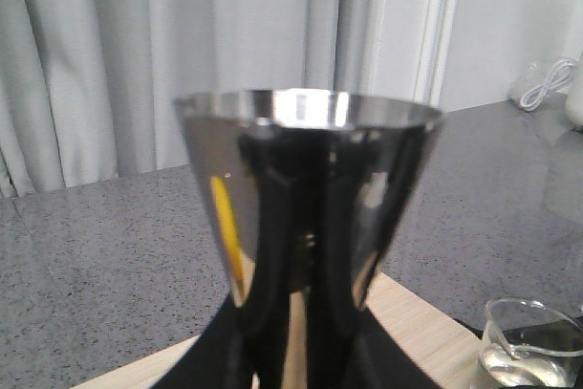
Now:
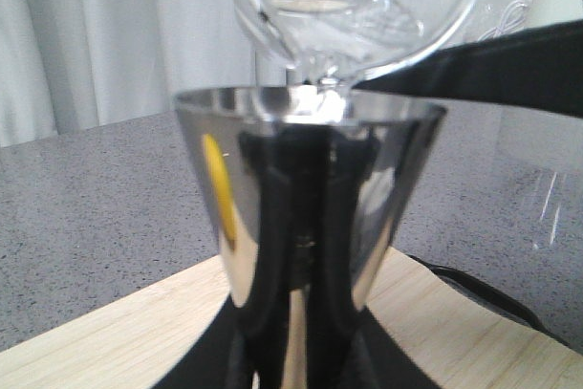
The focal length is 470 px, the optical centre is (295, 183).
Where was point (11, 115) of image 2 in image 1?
[80, 158]
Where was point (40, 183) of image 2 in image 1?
[103, 224]
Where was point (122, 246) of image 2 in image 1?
[177, 290]
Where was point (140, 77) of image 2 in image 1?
hidden
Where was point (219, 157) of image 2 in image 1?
moved
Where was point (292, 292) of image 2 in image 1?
moved
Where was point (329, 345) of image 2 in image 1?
on the gripper
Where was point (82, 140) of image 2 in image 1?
[141, 184]
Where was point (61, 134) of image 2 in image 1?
[122, 176]
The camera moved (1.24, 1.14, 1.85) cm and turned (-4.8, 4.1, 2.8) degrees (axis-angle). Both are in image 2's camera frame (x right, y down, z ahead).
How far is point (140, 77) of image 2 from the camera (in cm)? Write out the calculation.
In image 1: hidden, so can't triangulate
Depth ≈ 59.8 cm
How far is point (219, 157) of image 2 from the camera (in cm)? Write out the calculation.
In image 1: it moved, so can't triangulate
Depth ≈ 6.8 cm
